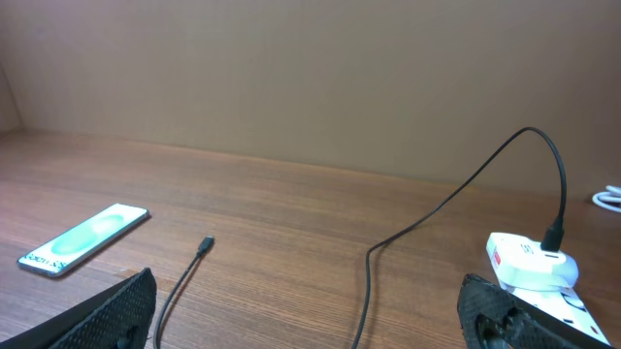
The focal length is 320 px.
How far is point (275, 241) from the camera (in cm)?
42.3
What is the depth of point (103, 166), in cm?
64.2
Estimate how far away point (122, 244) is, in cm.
41.0
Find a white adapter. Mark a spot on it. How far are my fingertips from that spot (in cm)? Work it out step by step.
Where the fingertips would meet: pixel (306, 289), depth ~ 9.5 cm
White adapter: pixel (534, 269), depth ~ 30.5 cm
Forward = object depth - fingertip depth = 30.5 - 9.5 = 21.0 cm
Right of the fingertips ~ 22.2 cm
Down from the fingertips ~ 5.9 cm
Total distance = sqrt(forward**2 + right**2 + down**2) = sqrt(21.0**2 + 22.2**2 + 5.9**2) = 31.1 cm
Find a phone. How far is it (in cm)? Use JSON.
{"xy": [50, 261], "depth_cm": 36.8}
